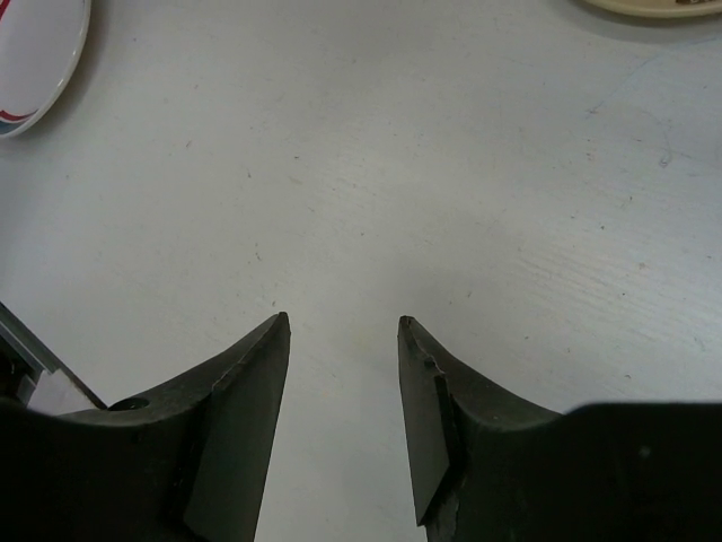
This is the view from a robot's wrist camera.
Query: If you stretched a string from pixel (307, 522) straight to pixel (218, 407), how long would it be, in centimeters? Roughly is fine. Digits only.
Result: 21
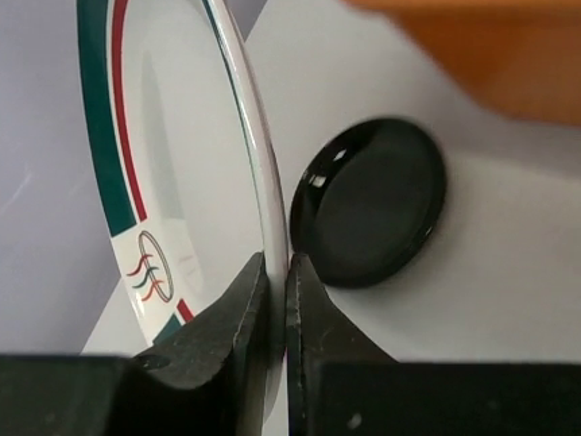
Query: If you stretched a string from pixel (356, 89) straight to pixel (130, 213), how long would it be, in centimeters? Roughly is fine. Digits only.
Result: 30
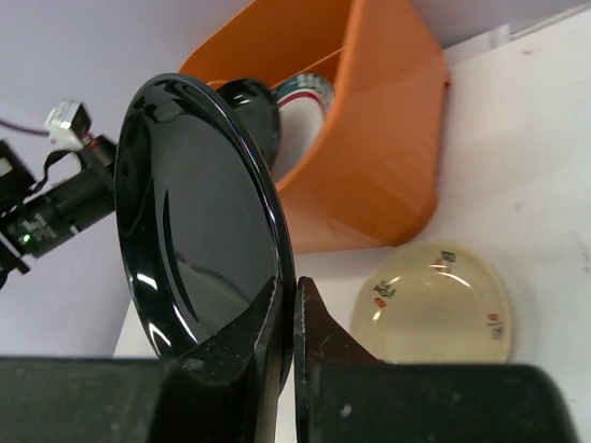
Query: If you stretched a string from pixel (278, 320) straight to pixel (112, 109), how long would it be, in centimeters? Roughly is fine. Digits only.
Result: 78
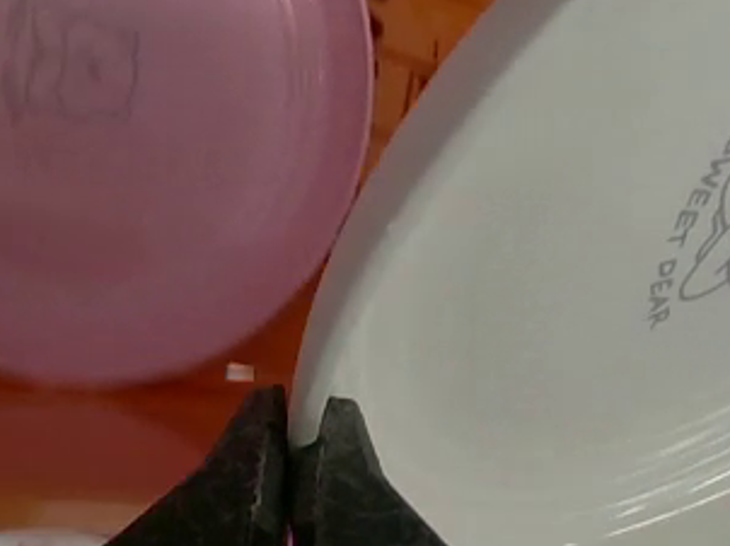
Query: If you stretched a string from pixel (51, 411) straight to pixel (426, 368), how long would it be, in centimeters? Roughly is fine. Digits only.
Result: 15
